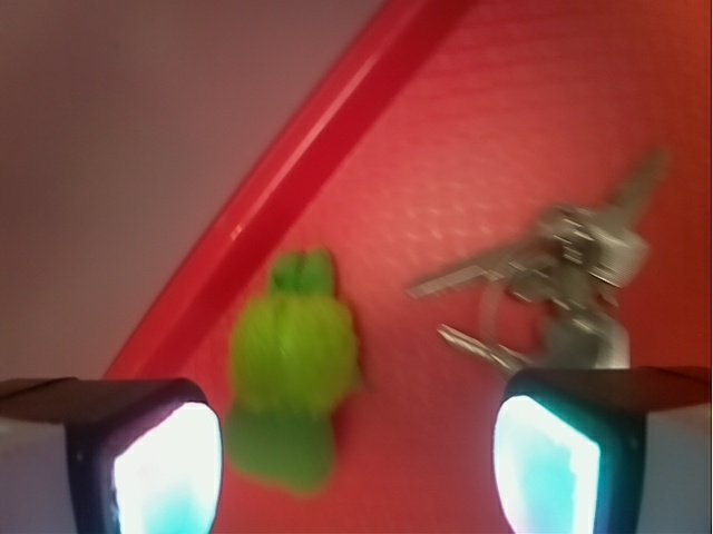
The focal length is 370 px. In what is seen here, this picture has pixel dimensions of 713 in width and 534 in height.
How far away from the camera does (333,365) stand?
114 millimetres

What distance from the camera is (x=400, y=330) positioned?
0.421 ft

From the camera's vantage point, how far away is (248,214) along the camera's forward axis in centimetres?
12.7

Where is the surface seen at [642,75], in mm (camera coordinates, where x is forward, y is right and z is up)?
(110, 101, 66)

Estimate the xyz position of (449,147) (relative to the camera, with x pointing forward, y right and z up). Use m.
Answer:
(0.124, 0.038, 0.043)

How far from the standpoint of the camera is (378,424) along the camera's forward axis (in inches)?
5.16

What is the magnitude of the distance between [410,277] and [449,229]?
0.069ft

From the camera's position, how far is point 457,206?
12.4cm

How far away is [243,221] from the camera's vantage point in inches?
5.03

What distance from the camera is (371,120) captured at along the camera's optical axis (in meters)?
0.13

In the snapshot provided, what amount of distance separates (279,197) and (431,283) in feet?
0.20

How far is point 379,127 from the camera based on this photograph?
129 millimetres

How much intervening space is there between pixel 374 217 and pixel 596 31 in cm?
9.9

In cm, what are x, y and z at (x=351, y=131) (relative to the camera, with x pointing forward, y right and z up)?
(12.7, 0.4, 4.9)

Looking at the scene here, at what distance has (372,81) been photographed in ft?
0.40

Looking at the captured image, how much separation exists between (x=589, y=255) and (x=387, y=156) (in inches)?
2.89

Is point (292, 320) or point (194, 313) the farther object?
point (194, 313)

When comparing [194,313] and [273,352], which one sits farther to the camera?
[194,313]

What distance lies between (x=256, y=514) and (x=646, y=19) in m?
0.23

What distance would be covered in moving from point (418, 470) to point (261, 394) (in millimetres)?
64
